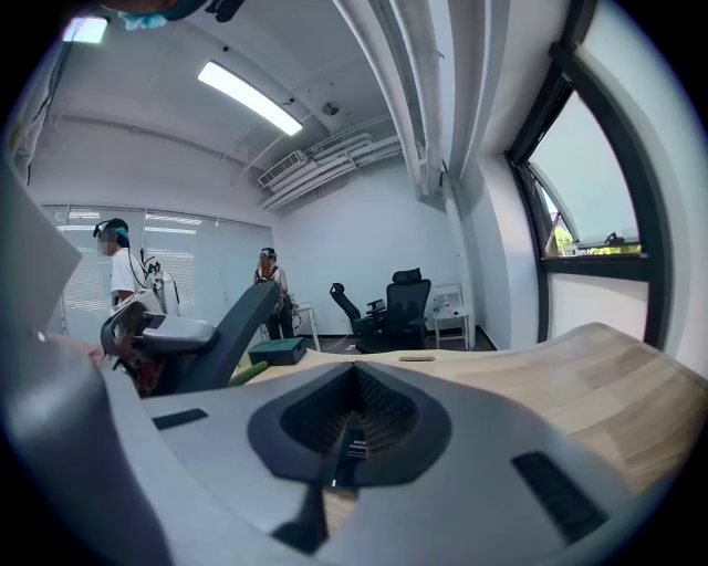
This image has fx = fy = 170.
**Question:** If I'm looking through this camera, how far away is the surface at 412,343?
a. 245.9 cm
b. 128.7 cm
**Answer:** b

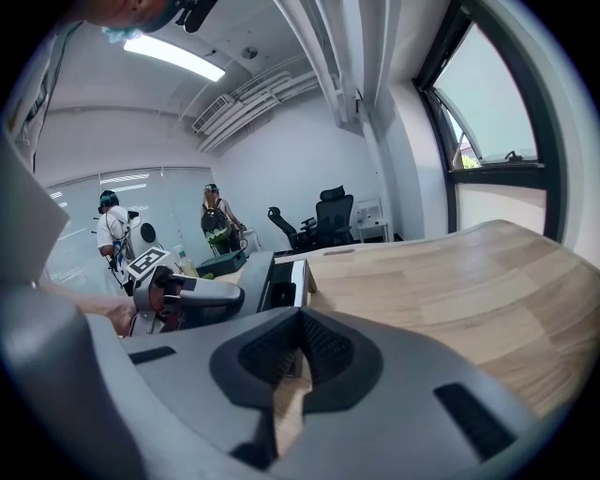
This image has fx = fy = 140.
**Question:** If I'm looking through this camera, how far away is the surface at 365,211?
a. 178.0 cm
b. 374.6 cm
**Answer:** a

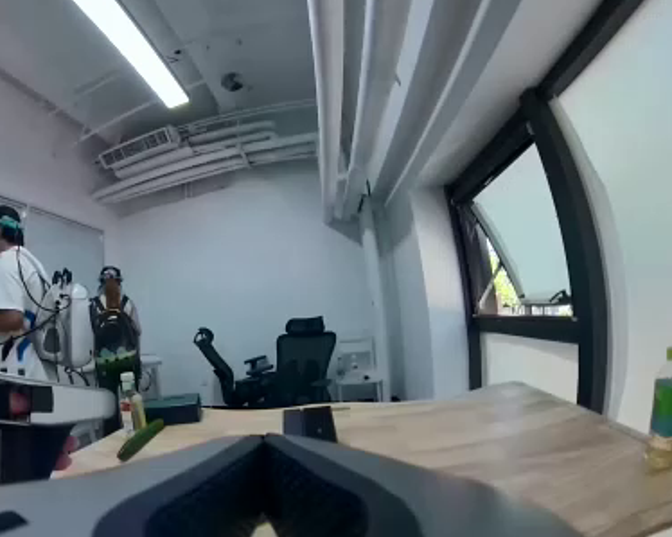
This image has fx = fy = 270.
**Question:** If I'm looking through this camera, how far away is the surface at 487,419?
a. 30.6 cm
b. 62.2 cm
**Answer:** b

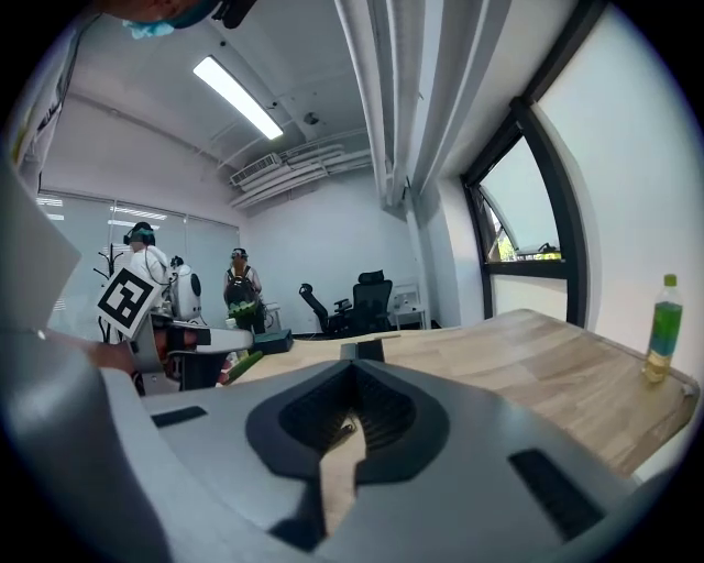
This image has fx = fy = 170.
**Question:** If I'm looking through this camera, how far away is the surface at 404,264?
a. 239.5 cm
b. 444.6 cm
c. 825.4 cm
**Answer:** a

